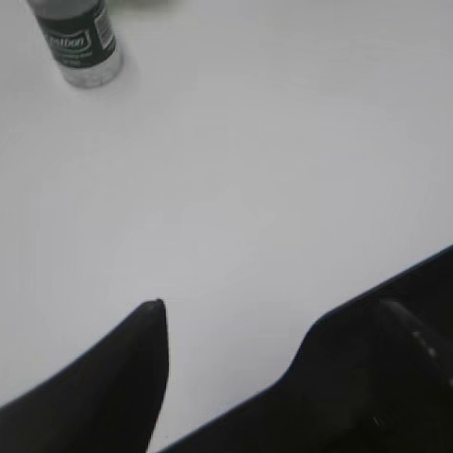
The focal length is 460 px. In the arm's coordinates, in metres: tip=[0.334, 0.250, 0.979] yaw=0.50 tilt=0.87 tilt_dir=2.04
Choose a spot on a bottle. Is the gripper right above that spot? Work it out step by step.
Bottle: pixel (75, 25)
Where the gripper would land: (250, 415)
Error right in the picture ~ -0.149 m
Error up in the picture ~ 0.286 m
Picture right, in the arm's axes = (cos(yaw), sin(yaw)) = (cos(0.50), sin(0.50)) = (0.878, 0.479)
Picture up, in the arm's axes = (-sin(yaw), cos(yaw)) = (-0.479, 0.878)
Move = error right * picture right + error up * picture up = -0.149 * (0.878, 0.479) + 0.286 * (-0.479, 0.878) = (-0.268, 0.180) m
New position = tip + move = (0.334, 0.250) + (-0.268, 0.180) = (0.066, 0.430) m
Distance to move = sqrt((-0.268)**2 + 0.180**2) = 0.323 m
Lined up (within 0.02 m)? 0.323 >= 0.02, so no
